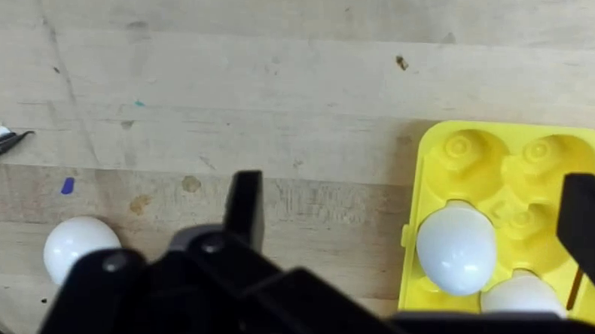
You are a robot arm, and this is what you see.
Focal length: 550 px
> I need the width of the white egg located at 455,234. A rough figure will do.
About 2 inches
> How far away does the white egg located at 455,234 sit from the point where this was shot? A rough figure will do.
About 12 inches
